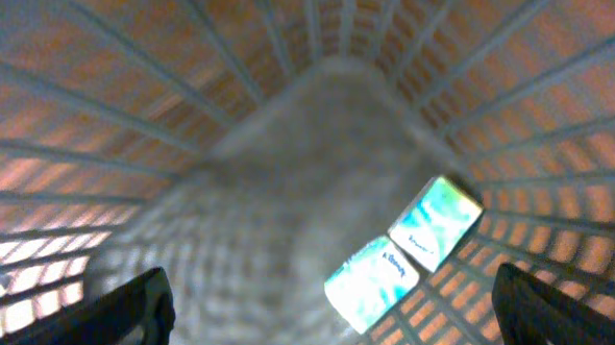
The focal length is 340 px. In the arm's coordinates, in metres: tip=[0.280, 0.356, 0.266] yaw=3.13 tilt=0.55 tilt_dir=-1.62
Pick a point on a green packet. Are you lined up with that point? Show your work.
Green packet: at (376, 277)
Going straight down, the gripper lands at: (327, 223)
Error right in the picture ~ 0.047 m
Error up in the picture ~ -0.048 m
Picture right, in the arm's axes = (cos(yaw), sin(yaw)) = (cos(3.13), sin(3.13)) = (-1.000, 0.012)
Picture up, in the arm's axes = (-sin(yaw), cos(yaw)) = (-0.012, -1.000)
Move = error right * picture right + error up * picture up = 0.047 * (-1.000, 0.012) + (-0.048) * (-0.012, -1.000) = (-0.046, 0.049) m
New position = tip + move = (0.280, 0.356) + (-0.046, 0.049) = (0.234, 0.405) m
Distance to move = sqrt((-0.046)**2 + 0.049**2) = 0.067 m
Lined up (within 0.02 m)? 0.067 >= 0.02, so no
